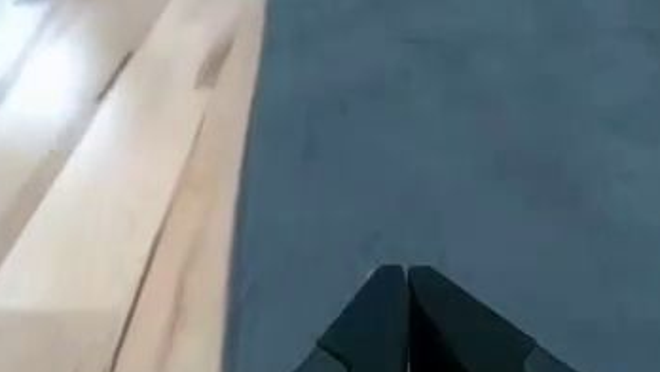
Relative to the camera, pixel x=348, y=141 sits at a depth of 21.6 centimeters.
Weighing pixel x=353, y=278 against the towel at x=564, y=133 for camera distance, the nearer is pixel x=353, y=278.
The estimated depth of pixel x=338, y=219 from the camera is 18.6 centimeters.
